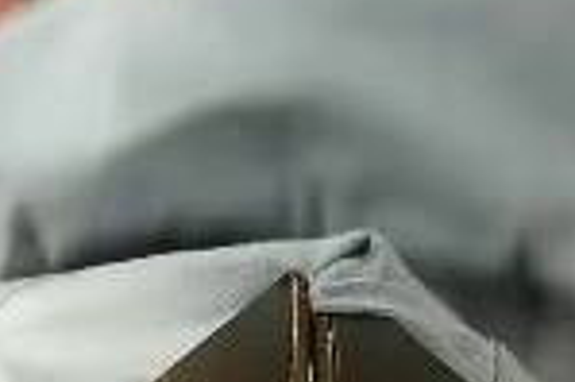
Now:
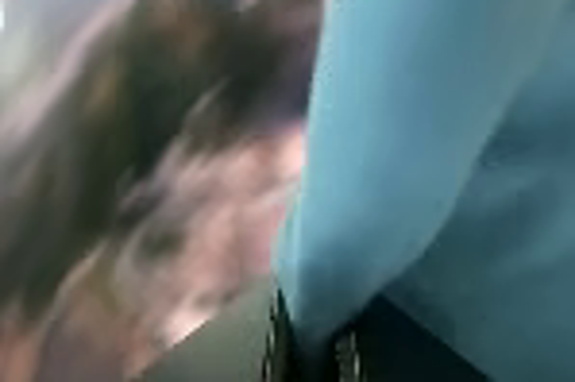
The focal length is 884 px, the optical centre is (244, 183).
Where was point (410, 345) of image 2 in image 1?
on the gripper
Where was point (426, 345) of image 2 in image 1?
on the gripper
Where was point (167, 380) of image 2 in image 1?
on the gripper
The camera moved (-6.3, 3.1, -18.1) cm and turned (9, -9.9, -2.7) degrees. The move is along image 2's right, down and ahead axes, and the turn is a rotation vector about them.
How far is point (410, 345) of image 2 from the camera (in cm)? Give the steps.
In image 1: it moves with the camera, so can't triangulate
Depth by eye: about 13.9 cm
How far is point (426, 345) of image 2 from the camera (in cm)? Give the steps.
In image 1: it moves with the camera, so can't triangulate
Depth by eye: about 13.8 cm
